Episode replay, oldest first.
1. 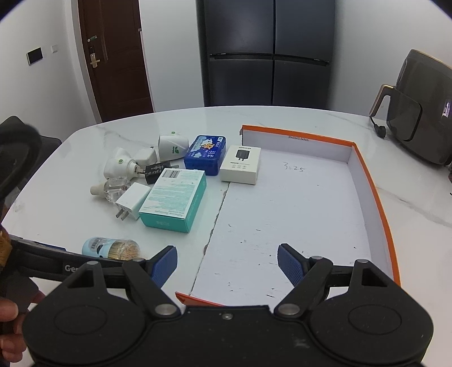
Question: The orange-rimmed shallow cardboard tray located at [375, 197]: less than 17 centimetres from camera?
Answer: No

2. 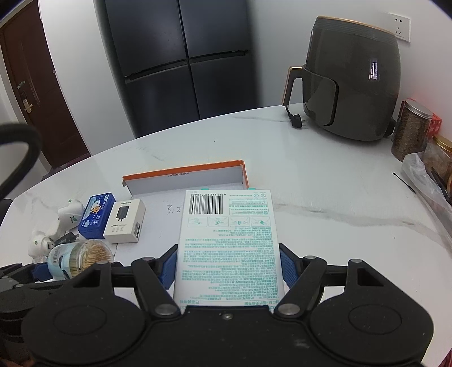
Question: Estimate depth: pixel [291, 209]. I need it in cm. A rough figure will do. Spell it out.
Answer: Thirty-four centimetres

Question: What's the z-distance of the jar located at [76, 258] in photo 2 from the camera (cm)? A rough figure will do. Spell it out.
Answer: Fourteen centimetres

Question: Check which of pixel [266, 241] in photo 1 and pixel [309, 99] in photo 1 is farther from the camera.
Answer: Pixel [309, 99] in photo 1

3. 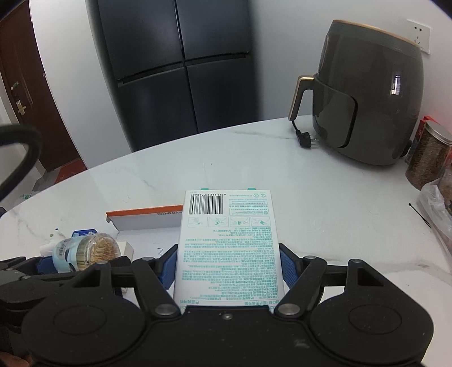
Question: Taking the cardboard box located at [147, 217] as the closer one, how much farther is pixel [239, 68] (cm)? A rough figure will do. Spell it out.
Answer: Seventy-nine centimetres

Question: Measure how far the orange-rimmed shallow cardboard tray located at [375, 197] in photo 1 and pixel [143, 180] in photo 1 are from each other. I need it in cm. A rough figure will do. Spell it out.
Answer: Thirty-nine centimetres

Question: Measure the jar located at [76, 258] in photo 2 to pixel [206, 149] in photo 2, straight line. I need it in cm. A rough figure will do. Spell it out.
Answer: Thirty-nine centimetres

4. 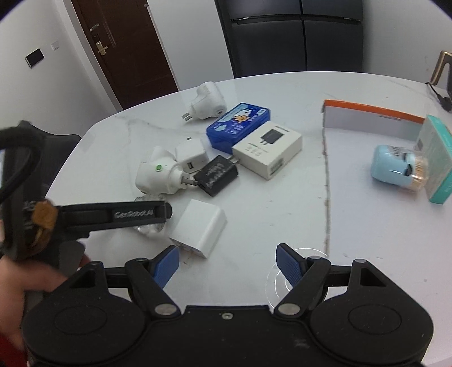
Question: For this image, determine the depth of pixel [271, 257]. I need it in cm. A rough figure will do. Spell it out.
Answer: Twenty centimetres

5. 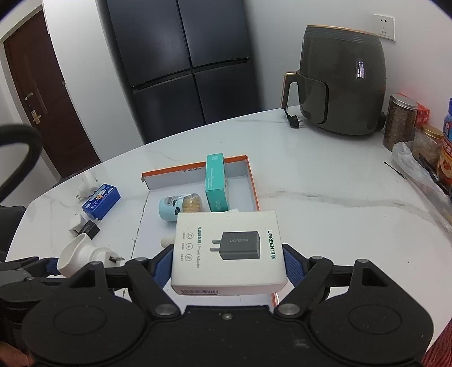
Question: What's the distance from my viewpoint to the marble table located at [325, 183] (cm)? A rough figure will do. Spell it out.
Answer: Thirty-nine centimetres

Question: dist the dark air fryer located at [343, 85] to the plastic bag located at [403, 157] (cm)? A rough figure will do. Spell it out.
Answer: Twenty-two centimetres

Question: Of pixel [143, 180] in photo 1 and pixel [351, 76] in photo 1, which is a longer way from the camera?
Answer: Pixel [351, 76] in photo 1

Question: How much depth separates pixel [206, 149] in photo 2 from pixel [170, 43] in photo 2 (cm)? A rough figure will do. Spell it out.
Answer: Forty-seven centimetres

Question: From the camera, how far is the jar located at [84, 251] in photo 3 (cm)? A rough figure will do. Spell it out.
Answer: Fifteen centimetres

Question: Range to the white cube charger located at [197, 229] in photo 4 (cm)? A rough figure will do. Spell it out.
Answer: Twenty-one centimetres

